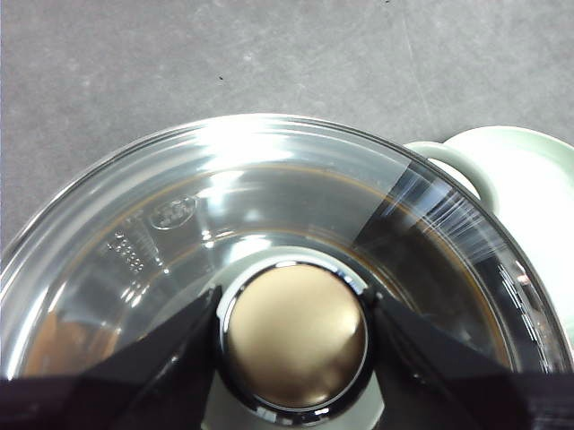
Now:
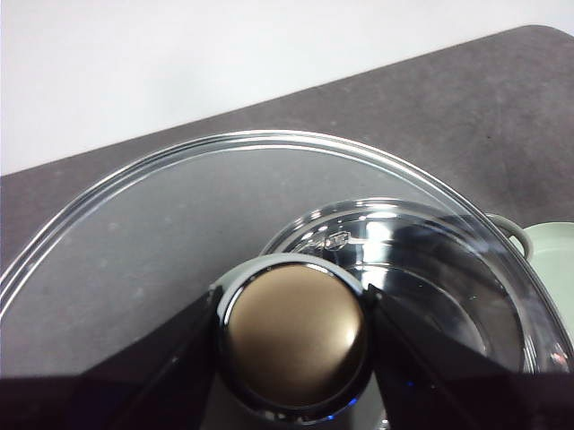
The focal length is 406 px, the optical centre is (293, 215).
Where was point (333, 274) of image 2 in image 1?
moved
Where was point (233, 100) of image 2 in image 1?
out of view
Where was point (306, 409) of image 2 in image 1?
moved
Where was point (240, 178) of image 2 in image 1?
out of view
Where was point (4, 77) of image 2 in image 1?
out of view
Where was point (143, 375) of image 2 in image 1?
on the gripper
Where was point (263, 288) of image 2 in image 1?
moved
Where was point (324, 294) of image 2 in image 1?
moved
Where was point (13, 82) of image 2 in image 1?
out of view
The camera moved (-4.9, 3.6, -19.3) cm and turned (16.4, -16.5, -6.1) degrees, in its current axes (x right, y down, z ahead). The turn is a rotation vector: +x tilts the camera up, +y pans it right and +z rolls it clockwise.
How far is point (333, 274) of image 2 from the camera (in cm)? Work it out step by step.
In image 1: it moved, so can't triangulate
Depth by eye ≈ 11.6 cm
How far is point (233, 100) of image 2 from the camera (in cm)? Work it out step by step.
In image 1: out of view, so can't triangulate
Depth by eye ≈ 77.5 cm
